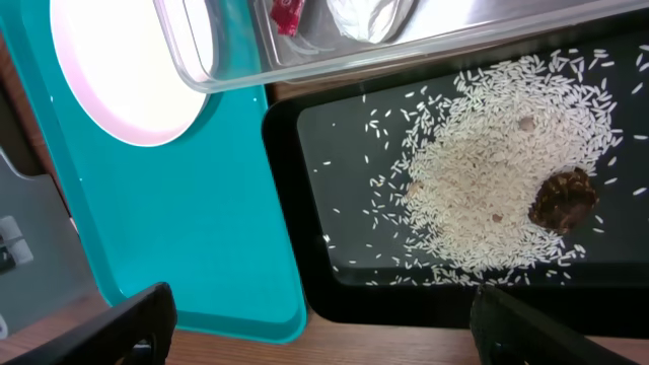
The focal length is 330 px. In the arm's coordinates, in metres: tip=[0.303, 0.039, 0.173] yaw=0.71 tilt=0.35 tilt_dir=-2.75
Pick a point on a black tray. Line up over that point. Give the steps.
Black tray: pixel (598, 304)
Where the gripper would land: (399, 158)
Offset right in the picture: about 0.144 m
Offset up in the picture: about -0.090 m
Picture right, in the arm's axes = (cos(yaw), sin(yaw)) = (cos(0.71), sin(0.71)) = (0.758, 0.652)
Picture up, in the arm's axes = (-sin(yaw), cos(yaw)) = (-0.652, 0.758)
Move = offset right * picture right + offset up * picture up = 0.144 * (0.758, 0.652) + (-0.090) * (-0.652, 0.758) = (0.168, 0.026) m
Goal = tip + move = (0.303, 0.039) + (0.168, 0.026) = (0.471, 0.065) m
Distance to move = sqrt(0.168^2 + 0.026^2) = 0.170 m
Lined up before moving (within 0.02 m)? 0.170 >= 0.02, so no
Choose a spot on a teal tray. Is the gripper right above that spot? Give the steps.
Teal tray: pixel (174, 203)
Where the gripper would land: (399, 158)
Offset right in the picture: about -0.234 m
Offset up in the picture: about -0.072 m
Picture right, in the arm's axes = (cos(yaw), sin(yaw)) = (cos(0.71), sin(0.71)) = (0.758, 0.652)
Picture up, in the arm's axes = (-sin(yaw), cos(yaw)) = (-0.652, 0.758)
Move = offset right * picture right + offset up * picture up = -0.234 * (0.758, 0.652) + (-0.072) * (-0.652, 0.758) = (-0.130, -0.207) m
Goal = tip + move = (0.303, 0.039) + (-0.130, -0.207) = (0.173, -0.168) m
Distance to move = sqrt((-0.130)^2 + (-0.207)^2) = 0.244 m
Lined up (within 0.02 m)? 0.244 >= 0.02, so no
